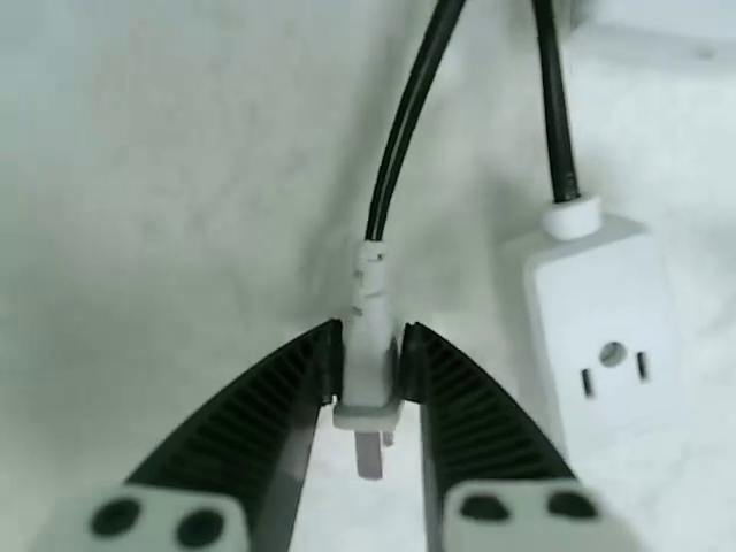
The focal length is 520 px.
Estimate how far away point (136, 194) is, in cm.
11.8
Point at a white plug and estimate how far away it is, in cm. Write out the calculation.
Position in the image: (587, 293)
Endpoints: (570, 201), (610, 444)
Apparent span = sqrt((610 - 570)^2 + (444 - 201)^2) = 246 px
Physical span ≈ 5.4 cm
Depth = focal length * physical span / apparent span = 520 * 5.4 / 246 = 11.4 cm
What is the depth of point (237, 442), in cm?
9.2
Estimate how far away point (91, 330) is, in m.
0.126
